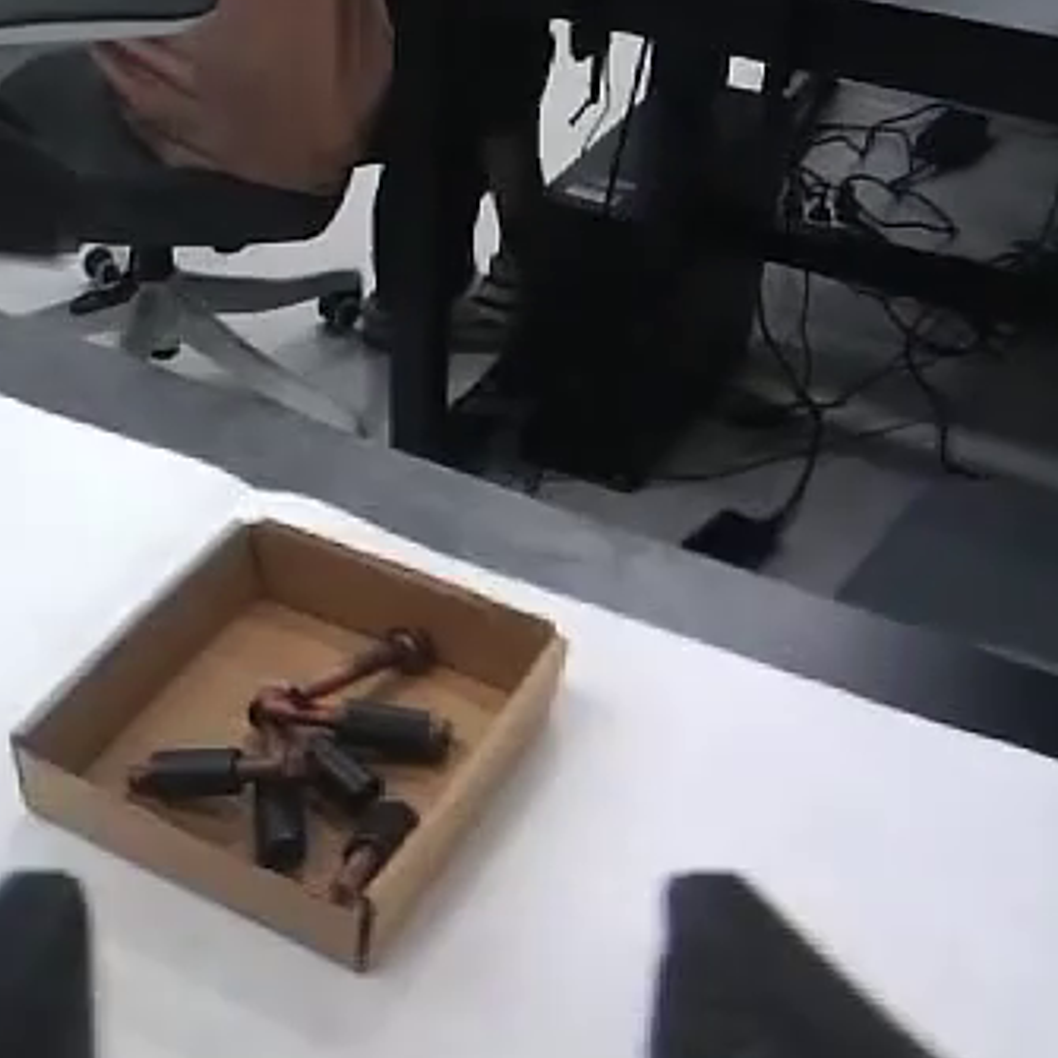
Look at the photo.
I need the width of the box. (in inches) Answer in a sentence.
I'd say 6.2 inches.
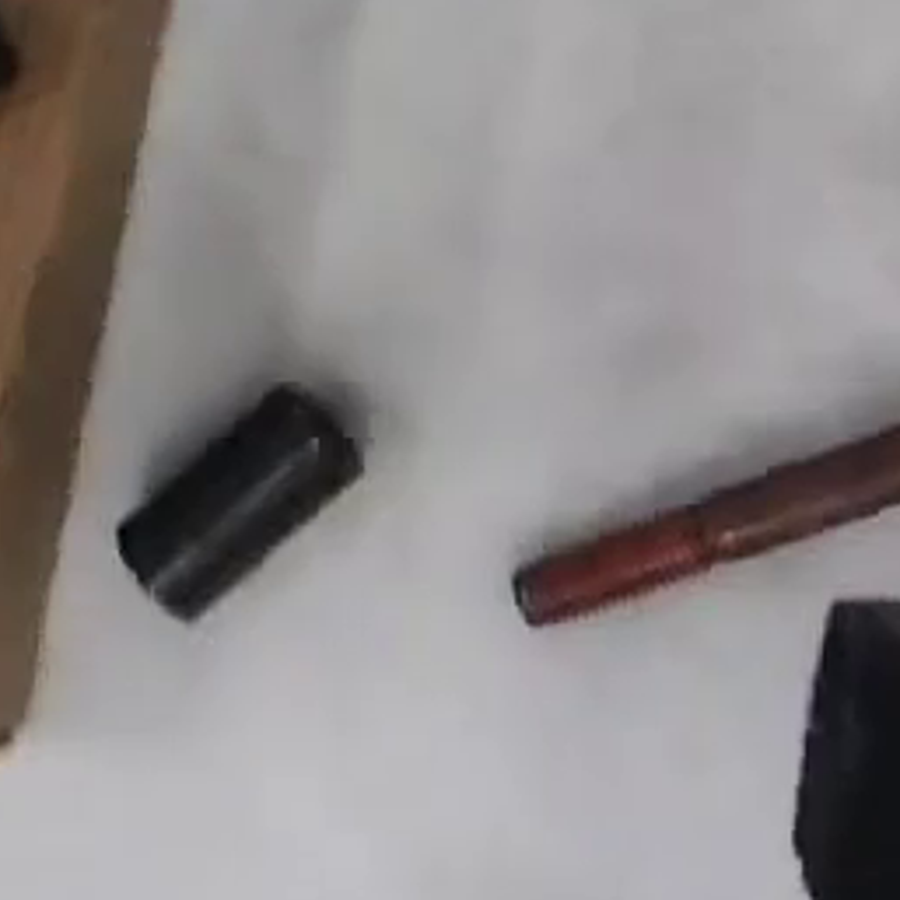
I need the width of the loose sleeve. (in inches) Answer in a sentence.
I'd say 0.7 inches.
